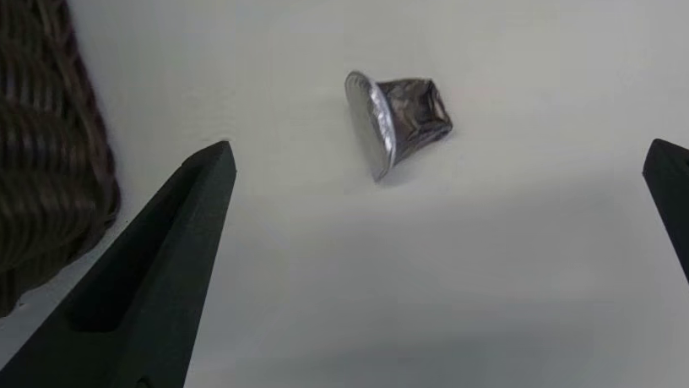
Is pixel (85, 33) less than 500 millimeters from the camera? Yes
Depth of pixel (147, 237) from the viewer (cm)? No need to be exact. 10 centimeters or so.
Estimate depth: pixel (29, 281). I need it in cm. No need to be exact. I'd say 17 centimeters.
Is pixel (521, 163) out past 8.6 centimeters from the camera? Yes
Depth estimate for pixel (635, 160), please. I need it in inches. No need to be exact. Somewhere near 7 inches.
